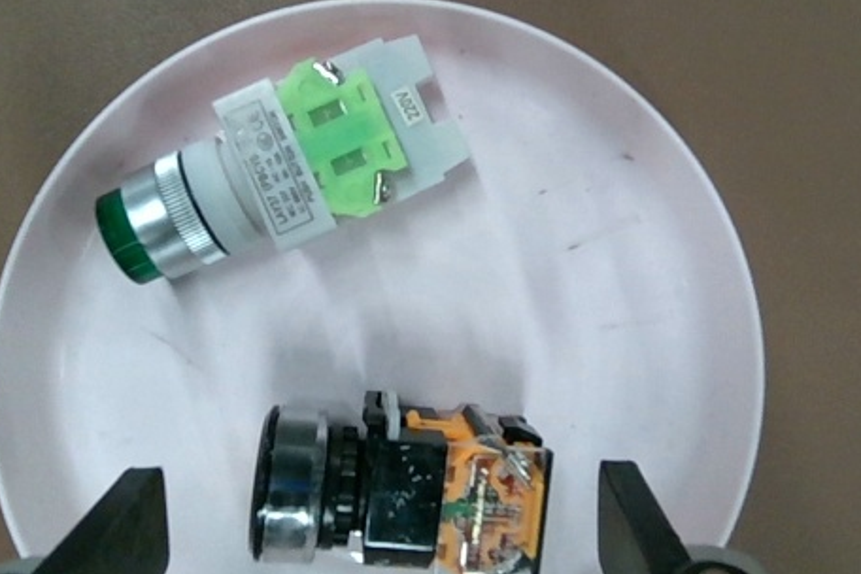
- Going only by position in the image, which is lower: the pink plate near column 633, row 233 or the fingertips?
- The fingertips
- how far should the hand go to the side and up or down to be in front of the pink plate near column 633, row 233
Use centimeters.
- Right 6.3 cm; up 5.2 cm
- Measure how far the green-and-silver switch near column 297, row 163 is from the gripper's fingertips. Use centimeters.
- Approx. 7.4 cm
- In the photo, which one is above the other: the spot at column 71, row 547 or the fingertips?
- The fingertips
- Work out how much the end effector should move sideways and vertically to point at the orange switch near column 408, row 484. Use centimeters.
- Right 0.5 cm; down 0.1 cm
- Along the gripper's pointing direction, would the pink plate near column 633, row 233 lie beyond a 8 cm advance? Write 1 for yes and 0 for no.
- 0
